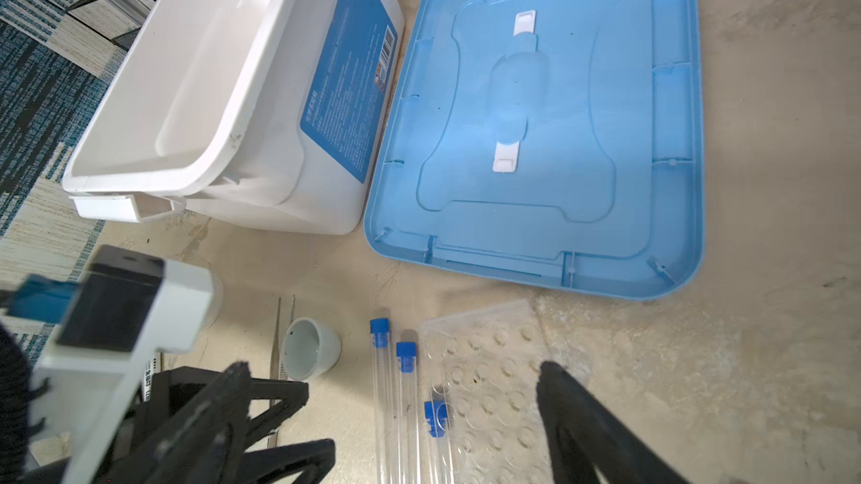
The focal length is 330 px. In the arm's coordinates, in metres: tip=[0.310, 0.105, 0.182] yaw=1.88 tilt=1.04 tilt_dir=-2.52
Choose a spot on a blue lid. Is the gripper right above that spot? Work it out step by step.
Blue lid: at (539, 175)
Spot straight below the gripper: (502, 386)
Gap right in the image ~ 0.053 m
Gap up in the image ~ 0.139 m
Image right, in the arm's axes = (cos(yaw), sin(yaw)) = (cos(1.88), sin(1.88)) = (-0.304, 0.953)
Image up, in the arm's axes = (-sin(yaw), cos(yaw)) = (-0.953, -0.304)
Move = gap right * image right + gap up * image up = 0.053 * (-0.304, 0.953) + 0.139 * (-0.953, -0.304) = (-0.149, 0.008) m
Target = tip + move = (0.310, 0.105) + (-0.149, 0.008) = (0.161, 0.113) m
Distance to move = sqrt((-0.149)**2 + 0.008**2) = 0.149 m
Lined up (within 0.02 m)? 0.149 >= 0.02, so no
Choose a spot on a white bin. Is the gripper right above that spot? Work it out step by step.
White bin: at (212, 94)
Spot straight below the gripper: (502, 386)
Gap right in the image ~ -0.275 m
Gap up in the image ~ 0.292 m
Image right, in the arm's axes = (cos(yaw), sin(yaw)) = (cos(1.88), sin(1.88)) = (-0.304, 0.953)
Image up, in the arm's axes = (-sin(yaw), cos(yaw)) = (-0.953, -0.304)
Move = gap right * image right + gap up * image up = -0.275 * (-0.304, 0.953) + 0.292 * (-0.953, -0.304) = (-0.195, -0.351) m
Target = tip + move = (0.310, 0.105) + (-0.195, -0.351) = (0.115, -0.246) m
Distance to move = sqrt((-0.195)**2 + (-0.351)**2) = 0.402 m
Lined up (within 0.02 m)? 0.402 >= 0.02, so no
